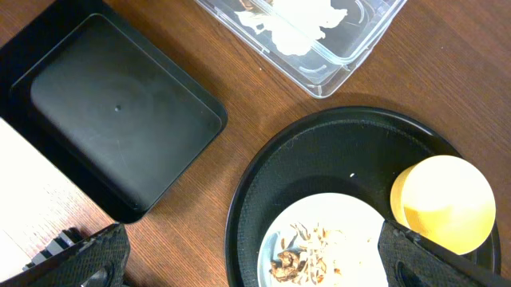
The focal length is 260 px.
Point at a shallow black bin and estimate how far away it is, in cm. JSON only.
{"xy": [112, 119], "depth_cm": 34.8}
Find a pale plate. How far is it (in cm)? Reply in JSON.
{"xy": [335, 211], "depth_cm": 34.5}
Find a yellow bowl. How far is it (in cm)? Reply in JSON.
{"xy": [447, 203], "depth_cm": 35.1}
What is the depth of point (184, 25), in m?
0.376
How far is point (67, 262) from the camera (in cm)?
6.6
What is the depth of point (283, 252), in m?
0.332
